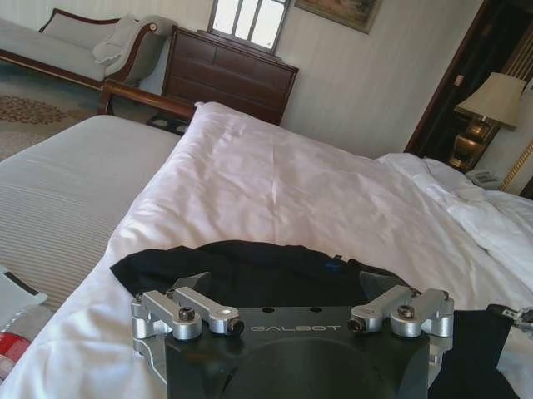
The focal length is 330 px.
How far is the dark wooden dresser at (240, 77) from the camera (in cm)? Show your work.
Physical size: about 113.1 cm
Endpoints: (169, 60), (290, 90)
Size in pixels = sqrt((290 - 169)^2 + (90 - 60)^2) = 125 px
Depth = focal length * physical size / size in pixels = 330 * 113.1 / 125 = 298.6 cm
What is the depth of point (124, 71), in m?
2.719
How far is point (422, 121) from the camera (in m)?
3.655
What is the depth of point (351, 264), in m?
0.710
